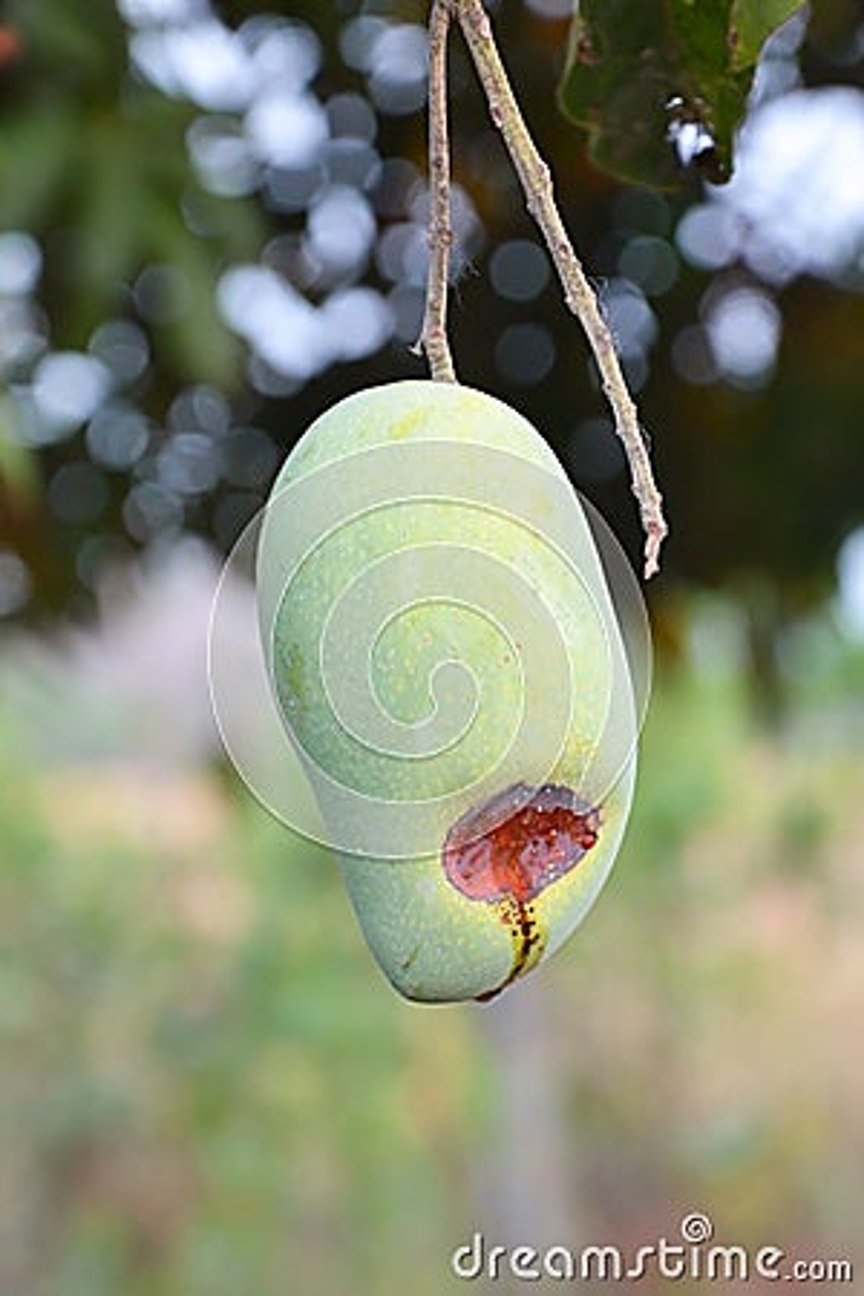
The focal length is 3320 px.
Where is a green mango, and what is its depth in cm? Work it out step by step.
Pixel: (447, 681)
Edges: (396, 387), (499, 986)
Size in pixels = √((499 - 396)² + (986 - 387)²) = 608 px
Physical size ≈ 12.0 cm
Distance = focal length · physical size / size in pixels = 3320 · 12.0 / 608 = 65.5 cm
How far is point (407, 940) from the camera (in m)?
0.65
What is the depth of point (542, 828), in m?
0.66
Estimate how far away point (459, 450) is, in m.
0.66
